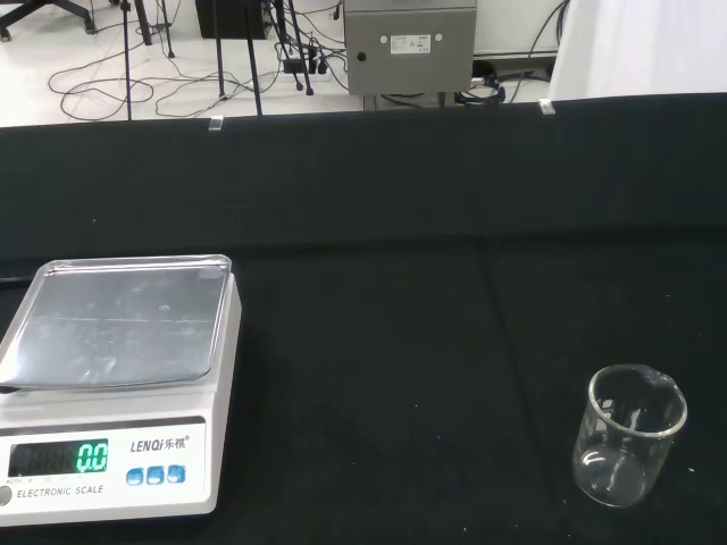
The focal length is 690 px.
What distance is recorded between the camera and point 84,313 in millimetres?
634

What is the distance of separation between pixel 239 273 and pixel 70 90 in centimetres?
234.2

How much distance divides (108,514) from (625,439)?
39.0 centimetres

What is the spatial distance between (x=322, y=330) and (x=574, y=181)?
0.42 meters

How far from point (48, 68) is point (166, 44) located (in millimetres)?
497

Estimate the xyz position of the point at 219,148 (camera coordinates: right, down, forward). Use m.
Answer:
(-0.204, -0.174, 0.965)

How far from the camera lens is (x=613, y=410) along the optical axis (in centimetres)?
55.8

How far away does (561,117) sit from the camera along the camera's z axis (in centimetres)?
104.0

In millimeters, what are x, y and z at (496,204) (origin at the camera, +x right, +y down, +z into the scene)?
(163, -86, 868)

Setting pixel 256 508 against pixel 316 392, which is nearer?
pixel 256 508

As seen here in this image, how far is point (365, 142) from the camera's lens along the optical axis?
98.1 cm

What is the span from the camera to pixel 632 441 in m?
0.50

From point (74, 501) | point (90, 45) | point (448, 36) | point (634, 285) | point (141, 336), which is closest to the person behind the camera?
point (74, 501)

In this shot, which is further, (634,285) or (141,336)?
(634,285)

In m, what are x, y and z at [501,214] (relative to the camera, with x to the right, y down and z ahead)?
(0.166, -0.073, 0.854)

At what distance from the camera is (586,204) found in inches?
34.15

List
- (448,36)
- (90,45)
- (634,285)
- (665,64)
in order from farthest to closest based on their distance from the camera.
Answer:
(90,45)
(448,36)
(665,64)
(634,285)

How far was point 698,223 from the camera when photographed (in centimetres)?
84.1

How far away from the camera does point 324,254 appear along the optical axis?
2.594ft

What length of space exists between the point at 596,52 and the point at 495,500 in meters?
1.41

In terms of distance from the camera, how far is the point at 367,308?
725 mm

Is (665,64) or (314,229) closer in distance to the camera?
(314,229)

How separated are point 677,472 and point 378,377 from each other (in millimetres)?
265
